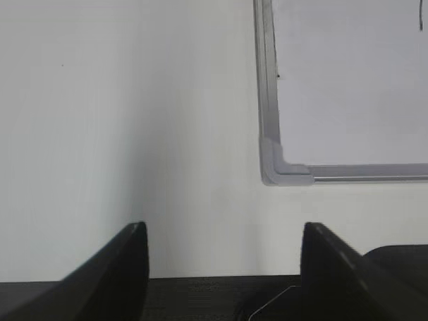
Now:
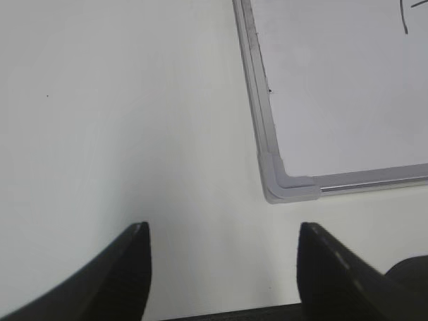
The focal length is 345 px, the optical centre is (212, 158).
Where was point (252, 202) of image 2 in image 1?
[250, 184]
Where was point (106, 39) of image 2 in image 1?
[122, 6]
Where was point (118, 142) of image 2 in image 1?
[131, 116]
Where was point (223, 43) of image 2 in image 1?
[238, 20]
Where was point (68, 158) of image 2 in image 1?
[83, 127]
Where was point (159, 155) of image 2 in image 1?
[168, 132]
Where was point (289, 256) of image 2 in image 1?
[278, 235]
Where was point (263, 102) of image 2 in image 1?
[270, 88]
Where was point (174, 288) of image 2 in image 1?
[175, 254]
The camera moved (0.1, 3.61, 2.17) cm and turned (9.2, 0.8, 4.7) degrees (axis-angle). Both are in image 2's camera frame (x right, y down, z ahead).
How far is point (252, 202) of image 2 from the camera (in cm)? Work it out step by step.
Same point in image 1: (250, 184)
Lens distortion: small
Corrected for the turn = (250, 184) rotated by (-9.2, -0.8, -4.7) degrees = (250, 238)
Shift in y = 238 - 202 = 36 px
Pixels from centre = 238 - 158 = 80 px
Depth = (focal length * move down - pixels from centre * move ahead) / shift = (345 * 3.61 - 80 * 2.17) / 36 = (1245.45 - 173.6) / 36 = 1071.85 / 36 = 29.8 cm
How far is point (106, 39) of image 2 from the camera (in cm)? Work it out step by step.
Same point in image 1: (122, 6)
Lens distortion: small
Corrected for the turn = (122, 6) rotated by (-9.2, -0.8, -4.7) degrees = (112, 75)
Shift in y = 75 - 39 = 36 px
Pixels from centre = 75 - 158 = -83 px
Depth = (focal length * move down - pixels from centre * move ahead) / shift = (345 * 3.61 - (-83) * 2.17) / 36 = (1245.45 - (-180.11)) / 36 = 1425.56 / 36 = 39.6 cm
